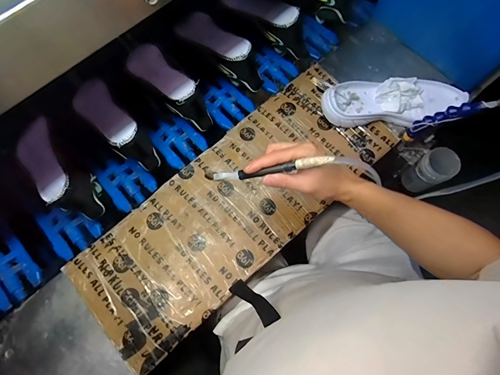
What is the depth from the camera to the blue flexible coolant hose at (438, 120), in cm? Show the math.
Opposite edges: (402, 136), (483, 102)
Physical size across the view ≈ 16.4 cm
Apparent size = √((483 - 402)² + (136 - 102)²) = 88 px
Focal length ≈ 310 px
Depth = focal length · physical size / apparent size = 310 · 16.4 / 88 = 57.8 cm
